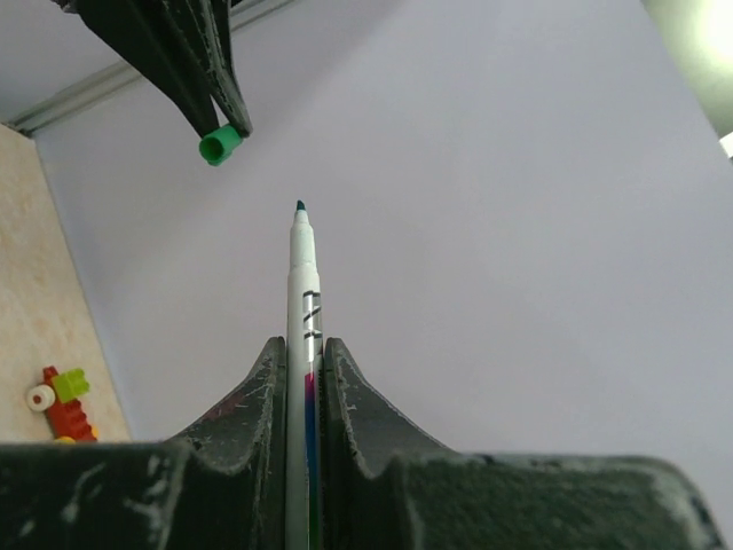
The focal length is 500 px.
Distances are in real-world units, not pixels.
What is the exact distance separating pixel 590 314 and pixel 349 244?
34.6 centimetres

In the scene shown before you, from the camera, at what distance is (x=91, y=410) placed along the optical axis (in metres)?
0.62

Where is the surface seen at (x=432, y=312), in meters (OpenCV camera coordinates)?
(0.092, 0.053, 0.713)

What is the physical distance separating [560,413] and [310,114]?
56.0cm

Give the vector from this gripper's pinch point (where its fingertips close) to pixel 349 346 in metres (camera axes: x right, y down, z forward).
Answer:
(-0.008, 0.081, 0.565)

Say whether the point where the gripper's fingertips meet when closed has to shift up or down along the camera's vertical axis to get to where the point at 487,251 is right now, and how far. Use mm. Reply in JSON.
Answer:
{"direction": "up", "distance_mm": 55}

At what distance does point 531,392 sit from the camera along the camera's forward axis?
694 mm

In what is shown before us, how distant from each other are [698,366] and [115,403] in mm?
803

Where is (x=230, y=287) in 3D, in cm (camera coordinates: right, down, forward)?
(-20.5, 1.8, 73.3)

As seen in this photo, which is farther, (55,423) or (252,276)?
(252,276)

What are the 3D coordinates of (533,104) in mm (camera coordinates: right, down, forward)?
(240, -247, 741)

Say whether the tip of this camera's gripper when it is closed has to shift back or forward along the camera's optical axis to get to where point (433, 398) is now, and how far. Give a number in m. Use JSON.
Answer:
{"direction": "forward", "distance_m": 0.551}

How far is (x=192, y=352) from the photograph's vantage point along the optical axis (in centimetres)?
72.3

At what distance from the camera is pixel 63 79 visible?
73.2cm

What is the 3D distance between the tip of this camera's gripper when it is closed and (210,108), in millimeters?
133

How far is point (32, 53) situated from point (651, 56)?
2.901 ft

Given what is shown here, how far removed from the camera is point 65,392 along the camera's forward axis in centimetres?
53.5

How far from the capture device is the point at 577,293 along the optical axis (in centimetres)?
70.7

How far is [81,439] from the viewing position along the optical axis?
1.786 ft

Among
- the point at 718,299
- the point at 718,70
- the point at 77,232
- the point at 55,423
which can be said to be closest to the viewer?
the point at 55,423

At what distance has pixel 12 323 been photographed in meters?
0.55

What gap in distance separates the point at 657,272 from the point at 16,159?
0.93 m

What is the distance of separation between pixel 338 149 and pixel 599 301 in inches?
16.86

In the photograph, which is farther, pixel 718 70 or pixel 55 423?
pixel 718 70

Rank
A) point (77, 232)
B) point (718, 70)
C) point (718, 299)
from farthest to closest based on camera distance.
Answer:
1. point (718, 70)
2. point (77, 232)
3. point (718, 299)

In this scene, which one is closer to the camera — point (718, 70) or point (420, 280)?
point (420, 280)

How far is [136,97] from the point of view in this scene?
2.545ft
